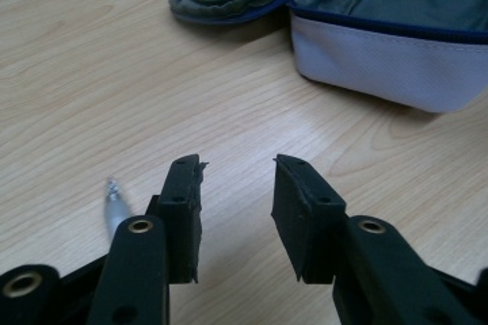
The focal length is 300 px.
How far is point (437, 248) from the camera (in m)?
0.130
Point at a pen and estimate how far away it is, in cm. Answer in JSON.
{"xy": [118, 213], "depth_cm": 13.5}
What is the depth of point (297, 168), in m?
0.090
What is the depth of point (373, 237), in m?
0.066
